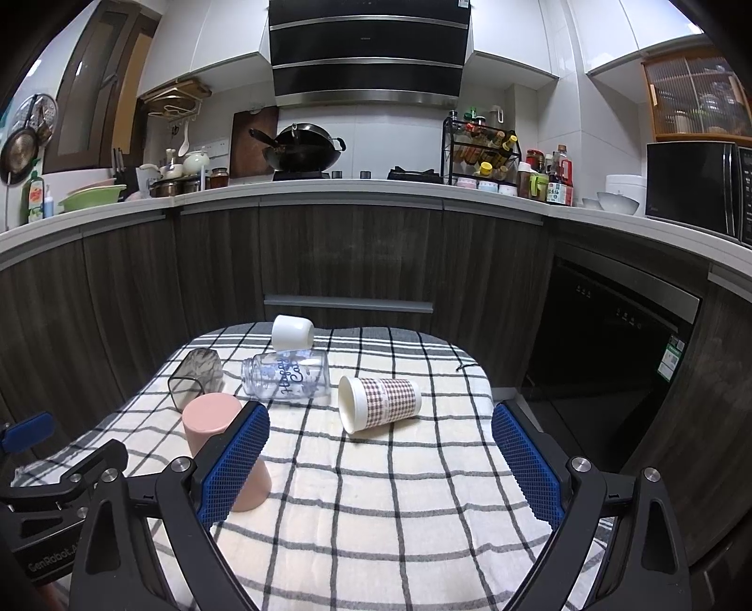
the plaid paper cup at 369,402 grip opening ... 6 cm
closest between the plaid paper cup at 369,402 and the spice rack at 455,138 ... the plaid paper cup
distance from camera to the black wok at 285,158 ... 95 cm
real length of the plaid paper cup at 369,402 ... 11 cm
viewer distance to the pink cup at 207,414 ... 21 cm
